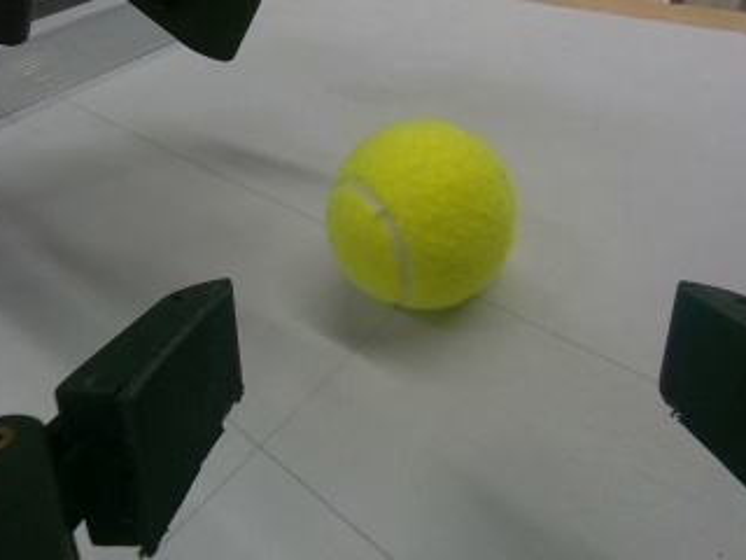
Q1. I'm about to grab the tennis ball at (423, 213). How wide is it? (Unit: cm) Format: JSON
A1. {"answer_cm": 6.3}

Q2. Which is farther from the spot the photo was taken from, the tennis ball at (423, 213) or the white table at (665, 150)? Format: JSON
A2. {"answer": "white table"}

